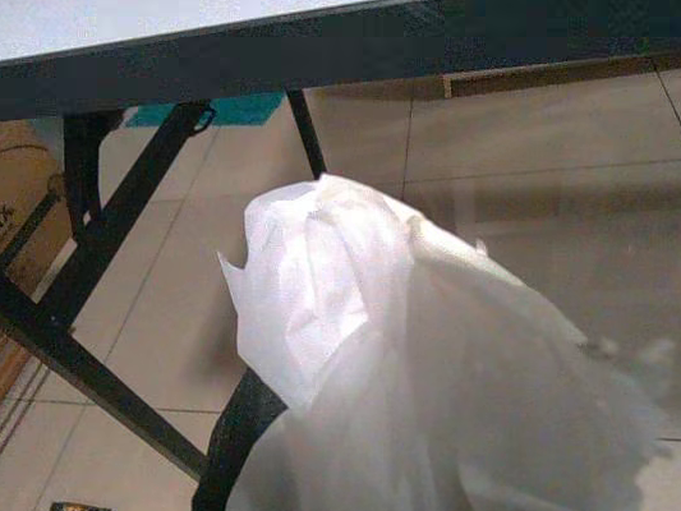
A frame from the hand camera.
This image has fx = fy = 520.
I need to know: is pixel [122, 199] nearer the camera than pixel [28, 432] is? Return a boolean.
true

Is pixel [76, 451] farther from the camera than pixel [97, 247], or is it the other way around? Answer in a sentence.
For pixel [76, 451] versus pixel [97, 247], the deeper object is pixel [76, 451].

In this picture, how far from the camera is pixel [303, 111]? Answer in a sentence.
The distance from the camera to pixel [303, 111] comes out to 96.0 cm.

